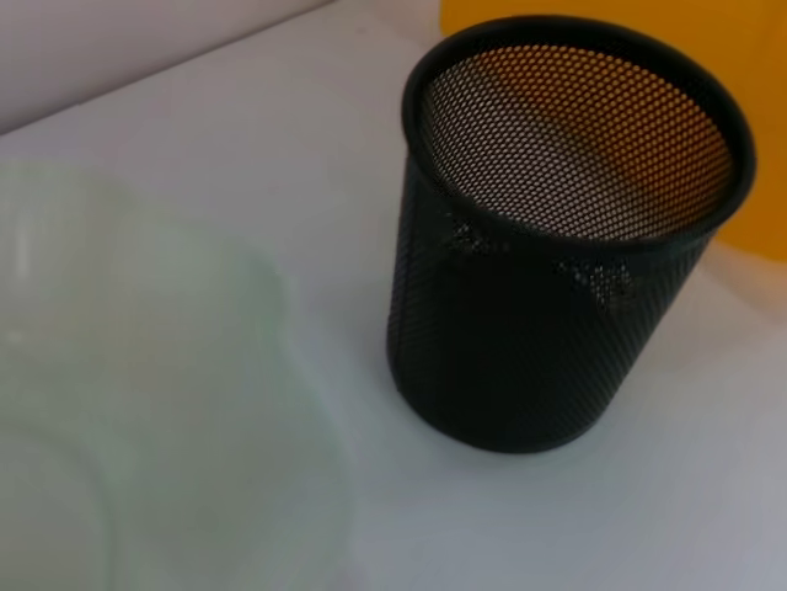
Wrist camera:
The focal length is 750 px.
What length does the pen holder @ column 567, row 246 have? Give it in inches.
4.9
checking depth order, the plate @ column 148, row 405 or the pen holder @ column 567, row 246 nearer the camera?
pen holder
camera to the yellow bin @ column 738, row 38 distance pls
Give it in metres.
0.235
